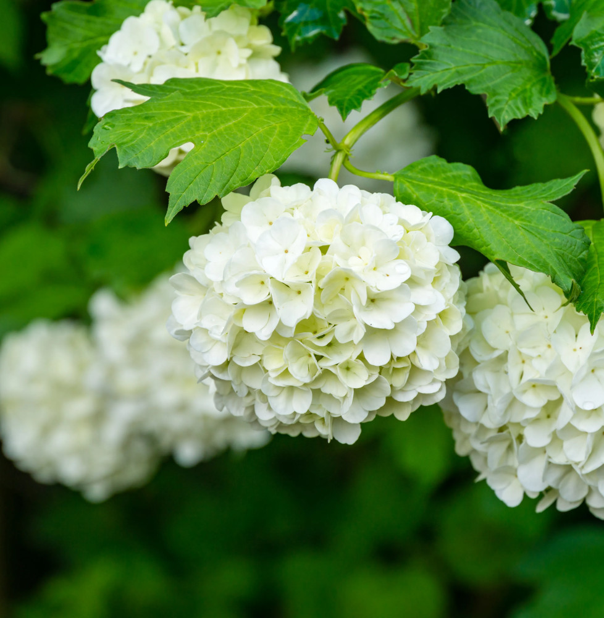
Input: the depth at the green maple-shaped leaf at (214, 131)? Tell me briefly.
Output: About 28.2cm from the camera.
